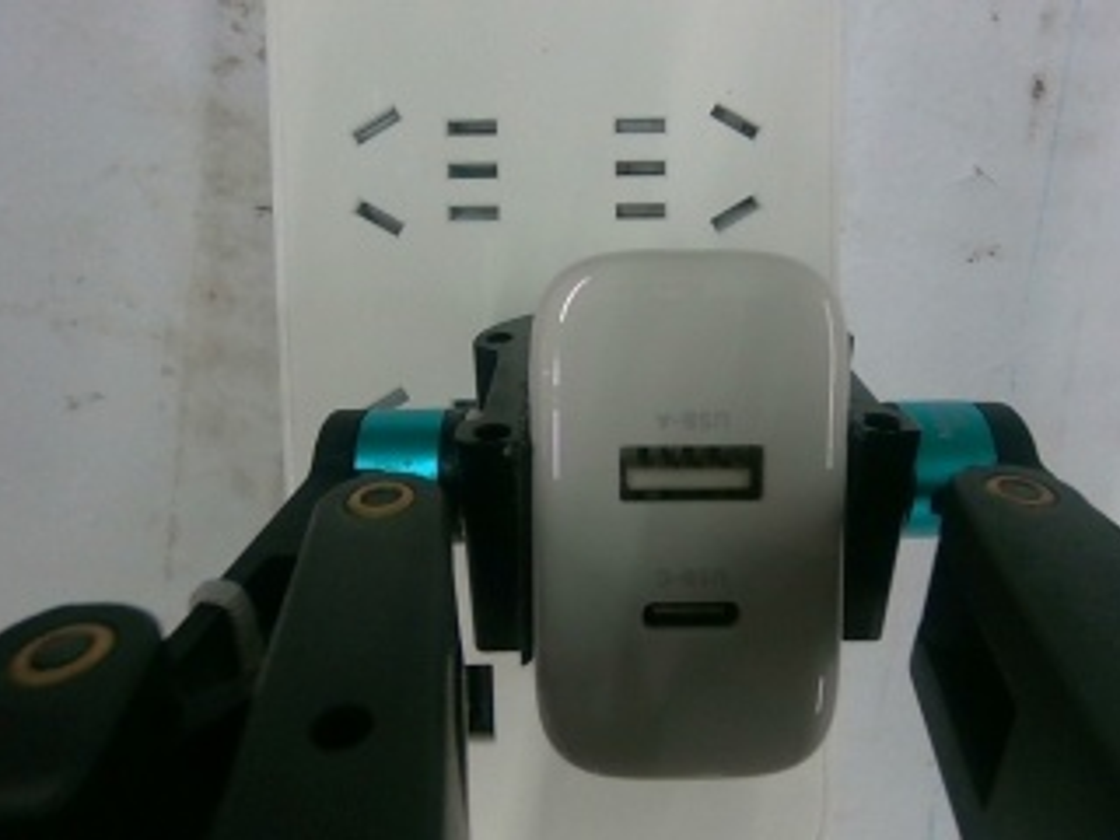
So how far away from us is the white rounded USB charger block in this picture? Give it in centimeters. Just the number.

7.2

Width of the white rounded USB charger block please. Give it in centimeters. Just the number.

3.0

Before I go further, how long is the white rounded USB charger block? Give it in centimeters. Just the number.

5.2

